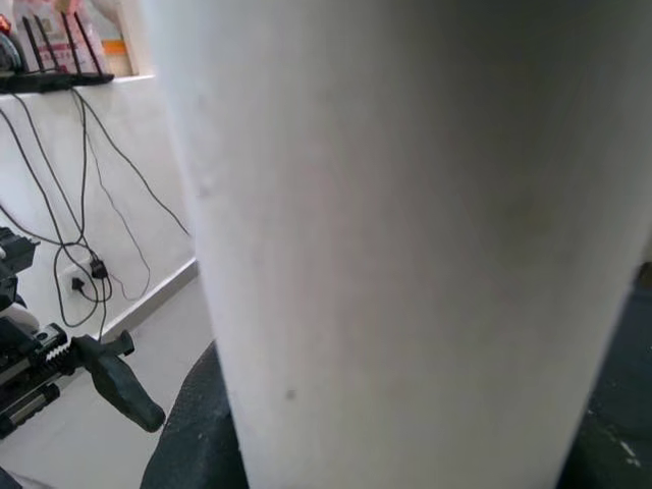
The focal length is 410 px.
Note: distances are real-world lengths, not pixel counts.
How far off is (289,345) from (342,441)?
0.02 m

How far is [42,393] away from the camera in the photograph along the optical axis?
280 mm

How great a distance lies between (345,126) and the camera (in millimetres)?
42

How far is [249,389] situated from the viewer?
64 millimetres

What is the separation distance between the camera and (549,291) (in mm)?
49

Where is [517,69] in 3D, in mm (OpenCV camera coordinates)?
(18, -16, 39)

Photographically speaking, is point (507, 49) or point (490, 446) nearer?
point (507, 49)

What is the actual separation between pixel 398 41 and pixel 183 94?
25 millimetres

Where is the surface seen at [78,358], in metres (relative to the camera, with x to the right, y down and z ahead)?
(-0.164, 0.078, 0.272)

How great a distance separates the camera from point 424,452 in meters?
0.06

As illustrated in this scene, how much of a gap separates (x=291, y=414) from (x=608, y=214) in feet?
0.16

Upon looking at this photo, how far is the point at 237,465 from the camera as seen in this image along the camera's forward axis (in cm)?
6.7

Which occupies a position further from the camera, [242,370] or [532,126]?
[242,370]

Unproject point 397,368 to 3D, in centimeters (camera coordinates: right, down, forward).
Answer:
(0.9, 1.7, 5.5)

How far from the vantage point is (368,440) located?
62mm

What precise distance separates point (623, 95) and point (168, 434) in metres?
0.07

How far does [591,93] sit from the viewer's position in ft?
0.13

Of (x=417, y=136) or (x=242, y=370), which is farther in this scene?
(x=242, y=370)

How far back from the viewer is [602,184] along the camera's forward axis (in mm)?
45

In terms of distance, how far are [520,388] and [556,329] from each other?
1.0 cm
